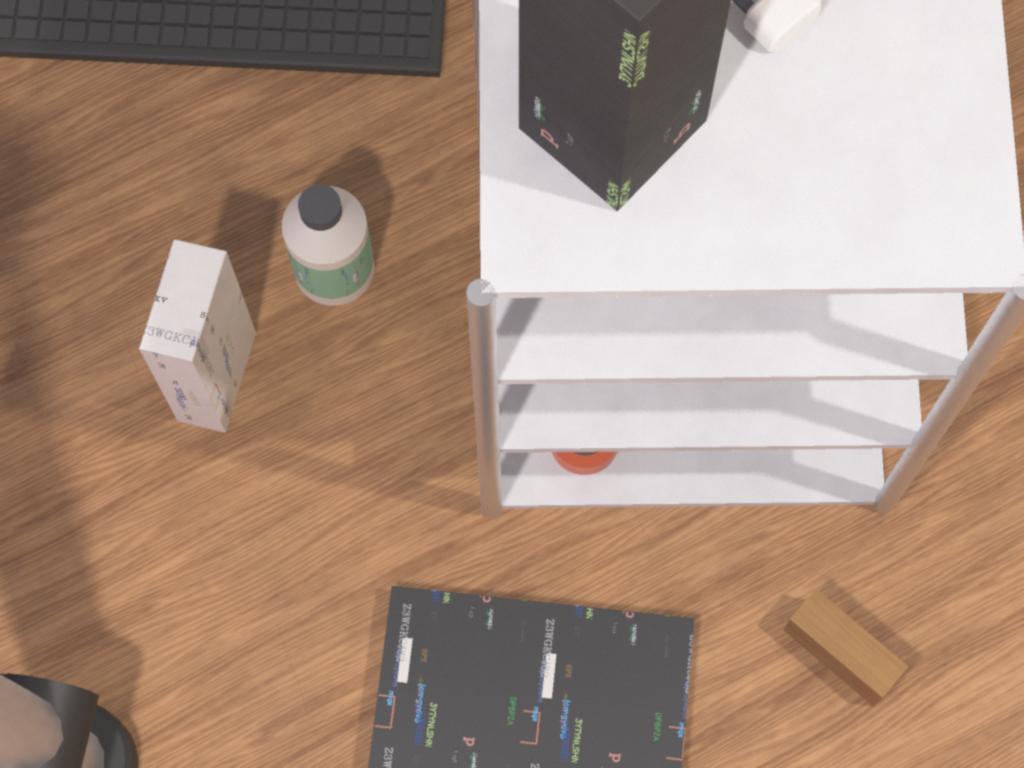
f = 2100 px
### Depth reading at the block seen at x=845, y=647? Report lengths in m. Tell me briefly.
Depth: 1.46 meters.

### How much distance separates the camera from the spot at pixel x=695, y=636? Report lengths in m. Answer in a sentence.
It's 1.50 meters away.

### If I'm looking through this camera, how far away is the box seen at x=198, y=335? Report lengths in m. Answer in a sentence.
It's about 1.39 meters away.

